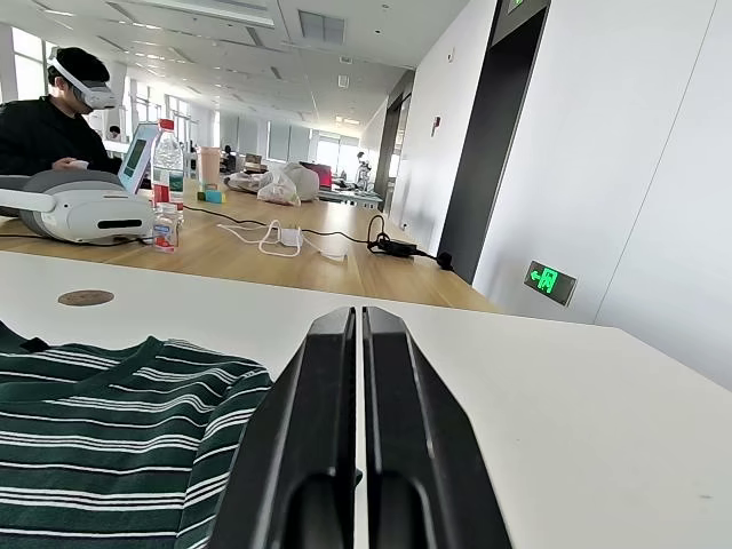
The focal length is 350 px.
Operator: When you look at this photo, can you tell me which of the two, the point at 57,106 or the point at 199,498, is positioned farther away from the camera that took it?
Robot: The point at 57,106.
Operator: Please tell me the depth of the point at 116,201 as seen from the camera. In cm, please.
Robot: 57.4 centimetres.
Operator: The point at 371,315 nearer to the lens than the point at 74,352?
Robot: Yes.
